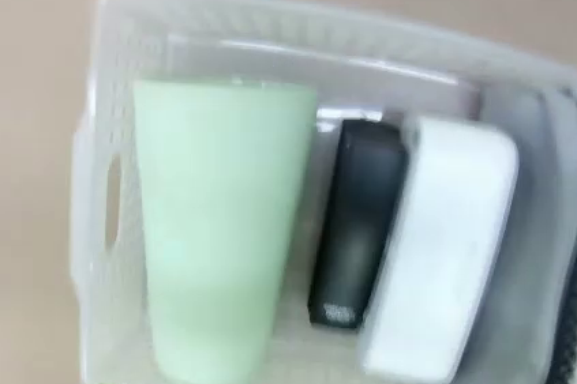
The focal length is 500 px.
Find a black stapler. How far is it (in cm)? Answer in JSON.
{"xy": [359, 226], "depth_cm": 22.8}
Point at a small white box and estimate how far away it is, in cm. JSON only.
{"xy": [445, 248], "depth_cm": 21.4}
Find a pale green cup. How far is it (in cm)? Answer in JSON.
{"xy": [217, 226], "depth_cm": 19.8}
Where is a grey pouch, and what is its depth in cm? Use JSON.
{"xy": [535, 243], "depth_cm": 19.9}
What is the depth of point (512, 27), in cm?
21.9
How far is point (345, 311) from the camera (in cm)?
24.8
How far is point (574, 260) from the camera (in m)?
0.180
